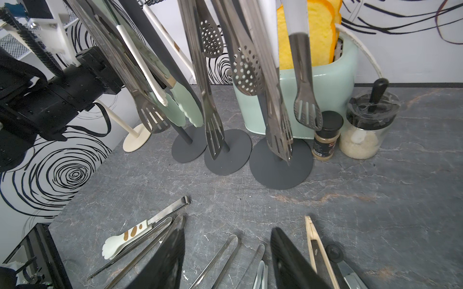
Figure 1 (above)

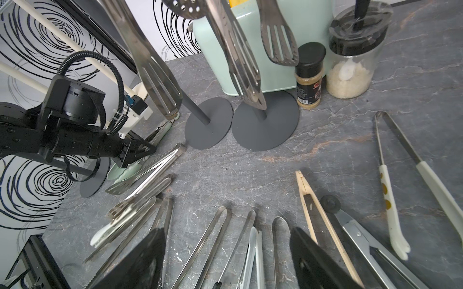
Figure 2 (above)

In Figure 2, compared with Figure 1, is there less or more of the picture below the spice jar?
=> More
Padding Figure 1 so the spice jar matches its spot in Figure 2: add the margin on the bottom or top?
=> Bottom
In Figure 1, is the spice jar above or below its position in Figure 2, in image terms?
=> Below
